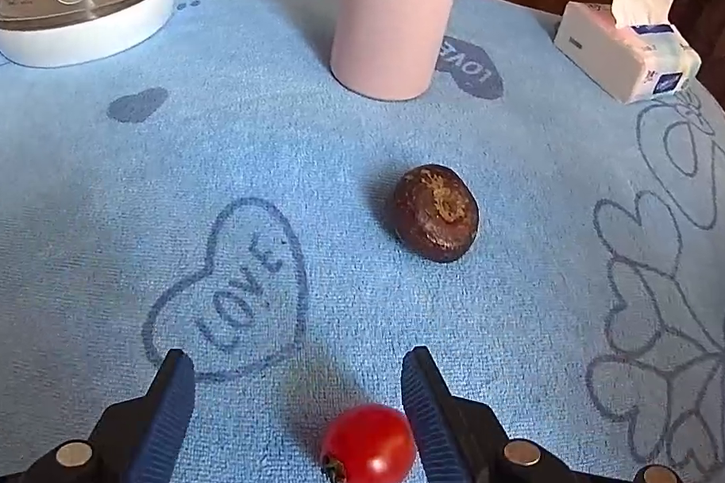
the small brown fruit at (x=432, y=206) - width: 4 centimeters
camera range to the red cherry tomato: 13 centimeters
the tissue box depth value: 29 centimeters
